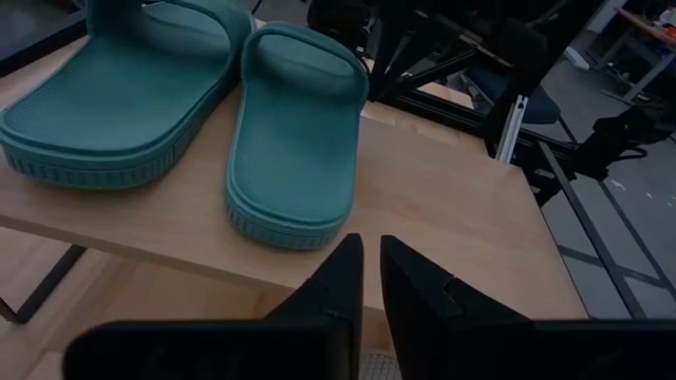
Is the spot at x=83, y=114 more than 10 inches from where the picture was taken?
no
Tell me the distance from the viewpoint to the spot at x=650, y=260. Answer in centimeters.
It's about 186.9 centimeters away.
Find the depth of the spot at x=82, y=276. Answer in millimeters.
Roughly 298 millimeters.
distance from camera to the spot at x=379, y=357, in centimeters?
Its depth is about 32.8 centimeters.
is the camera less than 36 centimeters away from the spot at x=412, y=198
yes
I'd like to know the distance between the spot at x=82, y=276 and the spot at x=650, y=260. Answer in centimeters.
I get 251.2 centimeters.
